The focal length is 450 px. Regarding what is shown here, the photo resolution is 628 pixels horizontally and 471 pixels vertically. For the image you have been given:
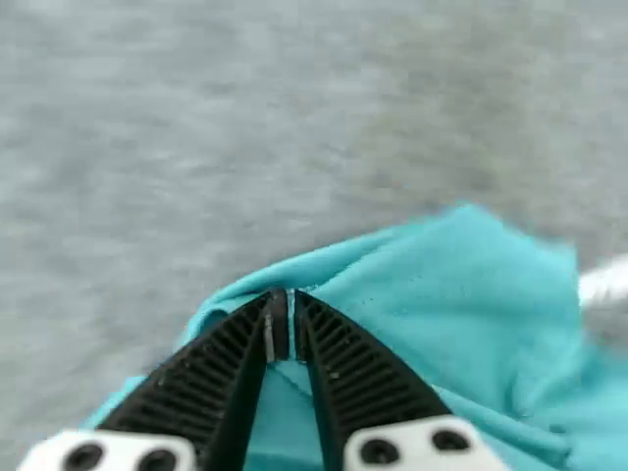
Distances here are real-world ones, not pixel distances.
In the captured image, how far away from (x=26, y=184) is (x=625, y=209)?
0.155 metres

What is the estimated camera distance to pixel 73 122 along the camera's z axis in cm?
9.8

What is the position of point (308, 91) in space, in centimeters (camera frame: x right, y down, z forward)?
(0.1, -3.2, 10.5)

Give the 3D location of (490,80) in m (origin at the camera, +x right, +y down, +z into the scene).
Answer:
(0.048, -0.038, 0.115)

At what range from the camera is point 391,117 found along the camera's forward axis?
110mm

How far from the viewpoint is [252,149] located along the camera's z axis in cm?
10.4

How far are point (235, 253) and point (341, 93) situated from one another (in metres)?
0.046

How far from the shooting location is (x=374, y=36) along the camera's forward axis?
0.107 meters

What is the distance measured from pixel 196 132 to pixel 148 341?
0.166 ft

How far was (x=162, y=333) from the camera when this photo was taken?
0.107 meters

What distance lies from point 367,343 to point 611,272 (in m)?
0.082

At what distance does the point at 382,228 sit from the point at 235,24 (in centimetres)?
5.9

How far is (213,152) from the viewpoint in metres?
0.102

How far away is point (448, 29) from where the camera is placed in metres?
0.111

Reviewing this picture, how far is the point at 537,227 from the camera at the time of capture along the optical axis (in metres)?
0.122

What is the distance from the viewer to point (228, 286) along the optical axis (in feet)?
0.353

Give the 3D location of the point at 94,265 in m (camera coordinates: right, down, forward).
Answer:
(-0.047, 0.008, 0.102)

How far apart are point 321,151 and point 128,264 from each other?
52 millimetres
